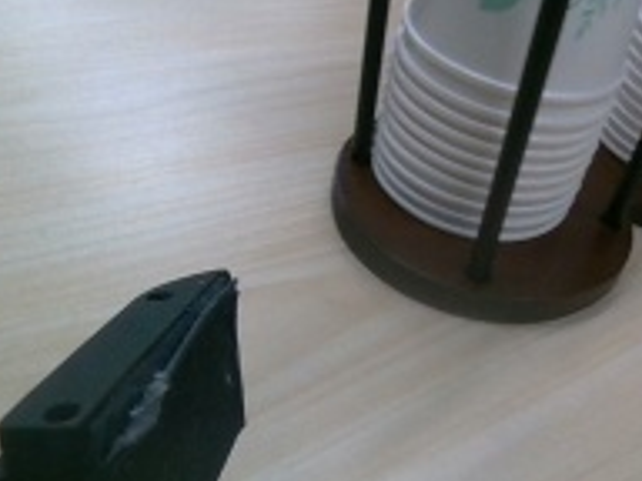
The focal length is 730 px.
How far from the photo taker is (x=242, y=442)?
0.180 metres

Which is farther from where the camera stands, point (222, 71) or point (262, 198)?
point (222, 71)

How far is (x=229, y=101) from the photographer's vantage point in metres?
0.297

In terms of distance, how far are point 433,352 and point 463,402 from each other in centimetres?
1.9

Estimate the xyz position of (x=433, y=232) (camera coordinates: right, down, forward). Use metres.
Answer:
(0.036, -0.003, 0.229)

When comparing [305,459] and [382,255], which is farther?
[382,255]

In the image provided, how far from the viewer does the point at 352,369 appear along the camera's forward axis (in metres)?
0.200

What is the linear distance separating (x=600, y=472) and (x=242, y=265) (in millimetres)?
120

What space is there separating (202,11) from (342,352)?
210 millimetres

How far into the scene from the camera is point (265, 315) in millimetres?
212

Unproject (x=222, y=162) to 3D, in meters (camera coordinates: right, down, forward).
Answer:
(-0.033, -0.027, 0.266)

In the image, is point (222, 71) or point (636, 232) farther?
point (222, 71)

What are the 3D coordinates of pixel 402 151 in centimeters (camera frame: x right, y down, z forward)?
(2.6, -2.8, 22.8)

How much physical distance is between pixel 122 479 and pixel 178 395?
13 millimetres

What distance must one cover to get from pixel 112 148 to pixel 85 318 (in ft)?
0.257

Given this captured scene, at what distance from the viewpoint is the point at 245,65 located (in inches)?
12.63

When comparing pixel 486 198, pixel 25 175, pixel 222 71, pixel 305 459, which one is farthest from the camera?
pixel 222 71

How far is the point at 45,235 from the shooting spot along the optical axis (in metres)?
0.228

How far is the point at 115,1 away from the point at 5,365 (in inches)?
8.26

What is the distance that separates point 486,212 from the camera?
201 mm

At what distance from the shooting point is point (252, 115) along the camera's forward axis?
29.1 cm

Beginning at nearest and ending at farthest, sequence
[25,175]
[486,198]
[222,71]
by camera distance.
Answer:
[486,198], [25,175], [222,71]

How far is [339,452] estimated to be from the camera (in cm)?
18.0
